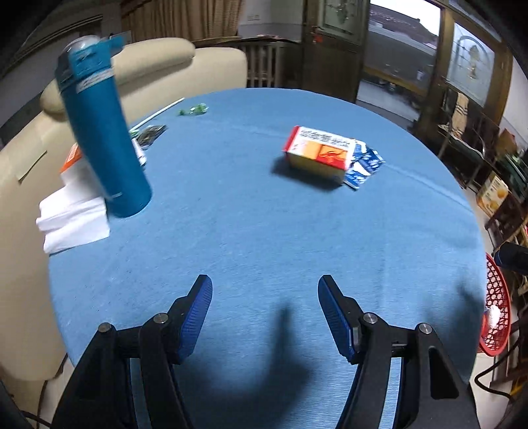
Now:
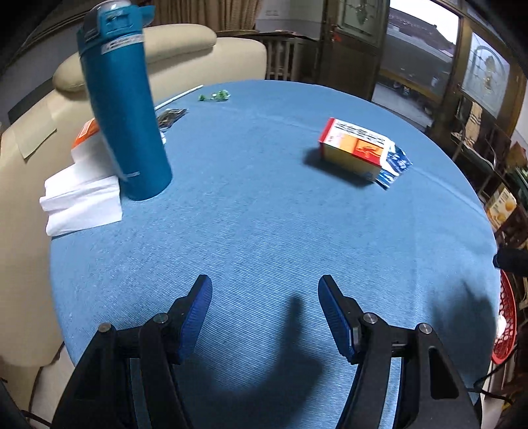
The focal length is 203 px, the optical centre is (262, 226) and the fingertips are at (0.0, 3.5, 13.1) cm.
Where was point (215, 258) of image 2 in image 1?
[191, 268]
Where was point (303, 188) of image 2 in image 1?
[270, 196]
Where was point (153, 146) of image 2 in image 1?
[132, 168]
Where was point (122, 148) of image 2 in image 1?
[105, 173]
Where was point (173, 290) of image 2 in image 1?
[156, 297]
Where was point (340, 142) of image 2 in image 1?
[304, 149]
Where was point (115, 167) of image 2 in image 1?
[100, 189]
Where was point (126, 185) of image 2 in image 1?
[112, 205]
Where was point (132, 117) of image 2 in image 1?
[109, 144]
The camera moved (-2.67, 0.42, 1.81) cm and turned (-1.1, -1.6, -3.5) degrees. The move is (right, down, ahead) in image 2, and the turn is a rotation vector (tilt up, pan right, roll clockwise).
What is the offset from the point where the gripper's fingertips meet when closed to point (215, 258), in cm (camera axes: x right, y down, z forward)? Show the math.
In image 1: (191, 268)
Lens distortion: too large to triangulate
Depth by eye ≈ 16.1 cm
Right of the camera ≈ -3.9 cm
Down from the camera ≈ 2.7 cm
From the fingertips = (right, down, depth) - fingertips = (-3.9, 2.7, 16.1) - (0.0, 3.5, 13.1) = (-3.9, -0.8, 3.0) cm
Is that point where the fingertips would close? no
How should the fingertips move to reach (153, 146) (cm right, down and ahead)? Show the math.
In image 1: (132, 168)
Lens distortion: too large to triangulate
Depth by eye ≈ 17.4 cm
Right of the camera ≈ -11.2 cm
Down from the camera ≈ -8.2 cm
From the fingertips = (right, down, depth) - fingertips = (-11.2, -8.2, 17.4) - (0.0, 3.5, 13.1) = (-11.2, -11.7, 4.3) cm
Is that point where the fingertips would close? no
